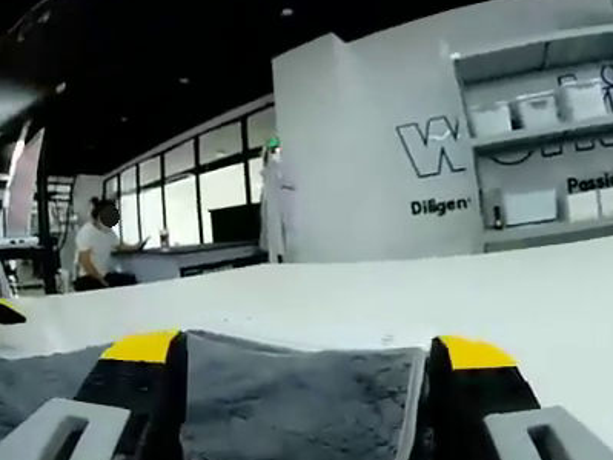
Along the depth axis, pixel x=281, y=216 lies beyond pixel x=450, y=260 by 2.0 m.
Pixel x=371, y=237 is at a depth of 2.6 m.
Pixel x=478, y=82 appears at a camera distance of 2.0 m.
Looking at pixel x=446, y=154 and pixel x=484, y=110, the one further back is pixel x=446, y=154.
The camera is separated from pixel x=206, y=253 by 2.4 m.
Taking depth into account, pixel x=478, y=82 and pixel x=450, y=260 are 2.0 m apart.
